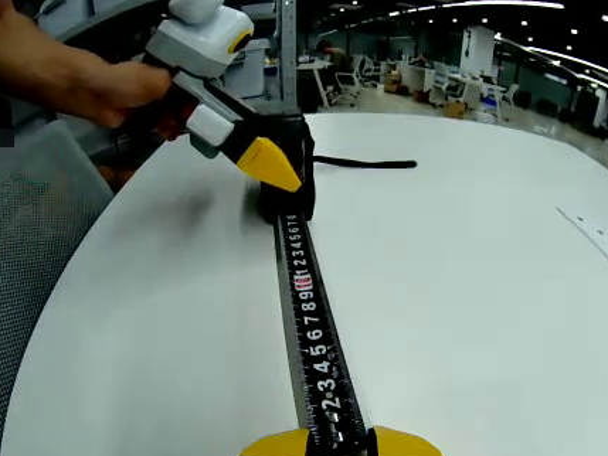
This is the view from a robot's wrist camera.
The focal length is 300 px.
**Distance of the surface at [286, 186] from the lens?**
Maybe 9.2 in.

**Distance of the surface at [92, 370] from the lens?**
Maybe 5.7 in.

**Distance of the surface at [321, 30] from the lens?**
Maybe 193.0 in.

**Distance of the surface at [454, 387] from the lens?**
Maybe 4.9 in.

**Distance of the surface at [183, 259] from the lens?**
Maybe 9.1 in.

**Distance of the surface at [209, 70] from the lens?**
Maybe 8.2 in.

